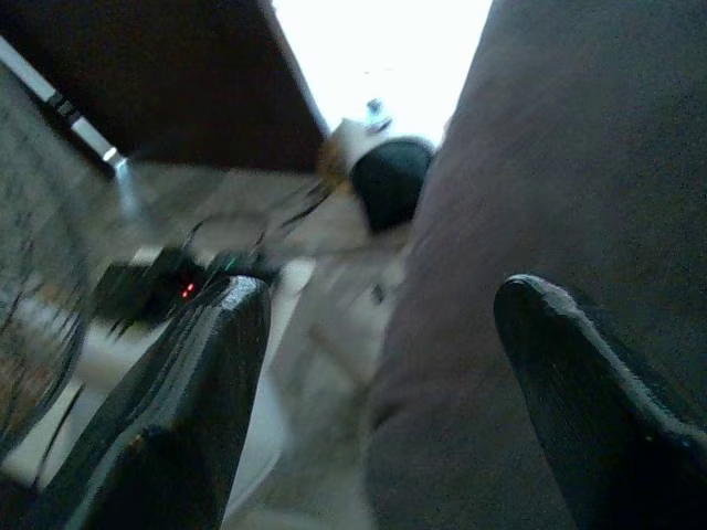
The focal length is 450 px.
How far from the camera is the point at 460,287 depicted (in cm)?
21.3

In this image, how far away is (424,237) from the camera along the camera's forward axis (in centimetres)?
25.5

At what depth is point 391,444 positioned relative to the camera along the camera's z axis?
18.9 cm

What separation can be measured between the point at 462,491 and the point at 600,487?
107 mm

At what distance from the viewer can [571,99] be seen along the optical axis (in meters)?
0.265

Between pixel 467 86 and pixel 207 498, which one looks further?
pixel 467 86

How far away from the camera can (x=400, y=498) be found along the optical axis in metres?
0.176

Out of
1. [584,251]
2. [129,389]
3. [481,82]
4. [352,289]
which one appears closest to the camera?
[129,389]

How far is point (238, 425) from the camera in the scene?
0.267 feet

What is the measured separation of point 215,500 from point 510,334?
0.069 meters

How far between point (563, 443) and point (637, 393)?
2.2 cm

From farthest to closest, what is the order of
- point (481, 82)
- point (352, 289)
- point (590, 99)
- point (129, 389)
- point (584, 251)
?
point (352, 289), point (481, 82), point (590, 99), point (584, 251), point (129, 389)

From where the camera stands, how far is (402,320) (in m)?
0.227

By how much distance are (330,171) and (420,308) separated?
0.788m

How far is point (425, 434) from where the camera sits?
0.180m

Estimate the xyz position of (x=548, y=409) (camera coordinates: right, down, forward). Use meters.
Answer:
(0.035, 0.027, 0.084)

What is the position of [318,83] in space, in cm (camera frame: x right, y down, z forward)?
(-9.6, -40.0, 98.5)

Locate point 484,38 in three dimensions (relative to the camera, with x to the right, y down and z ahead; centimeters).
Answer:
(10.6, -19.6, 38.5)

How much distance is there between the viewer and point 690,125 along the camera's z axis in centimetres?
23.2

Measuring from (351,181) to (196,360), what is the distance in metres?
0.871

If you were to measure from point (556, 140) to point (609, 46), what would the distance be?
0.326 feet

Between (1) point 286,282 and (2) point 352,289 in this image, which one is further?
(2) point 352,289

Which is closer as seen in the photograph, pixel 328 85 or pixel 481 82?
pixel 481 82
